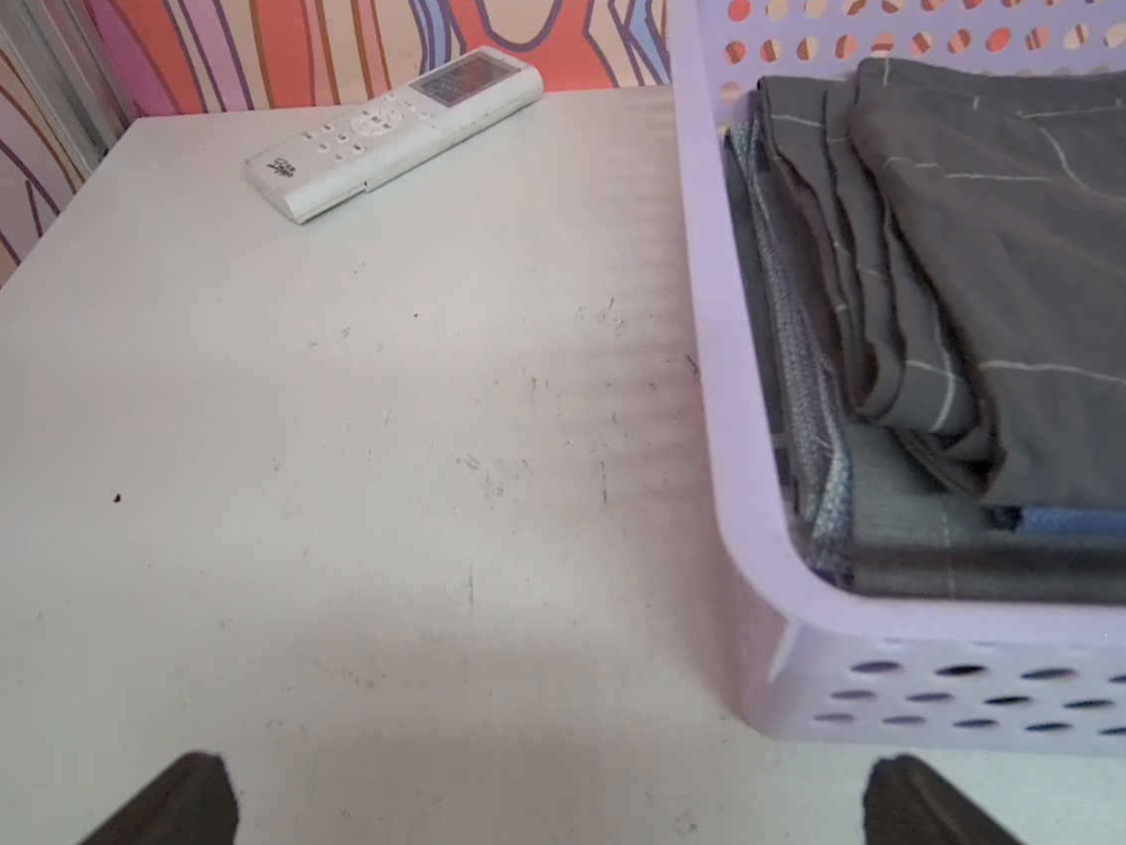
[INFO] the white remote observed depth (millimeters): 322
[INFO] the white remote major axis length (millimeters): 155
